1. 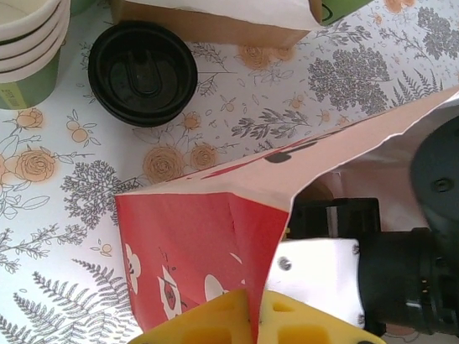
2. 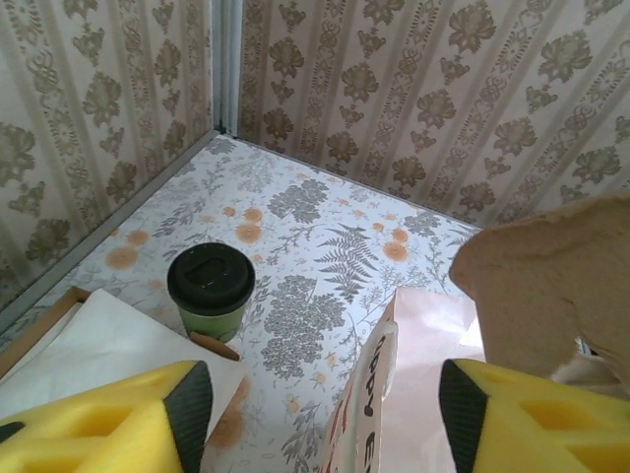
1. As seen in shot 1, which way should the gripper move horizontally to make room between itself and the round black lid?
right
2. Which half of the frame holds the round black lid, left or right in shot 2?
left
